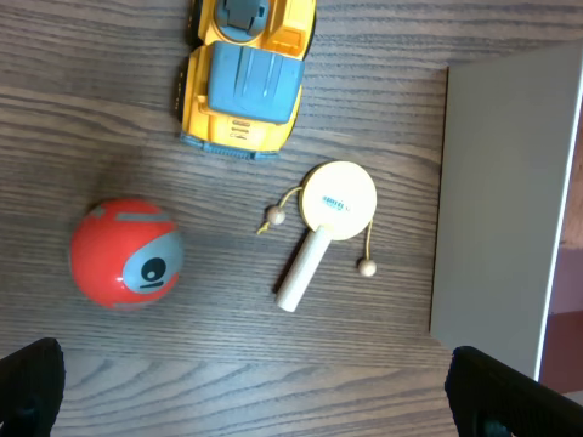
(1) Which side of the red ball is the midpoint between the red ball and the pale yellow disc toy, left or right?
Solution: right
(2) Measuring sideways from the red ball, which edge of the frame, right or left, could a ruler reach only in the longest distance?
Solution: right
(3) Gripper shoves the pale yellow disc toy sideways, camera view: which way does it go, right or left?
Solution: right
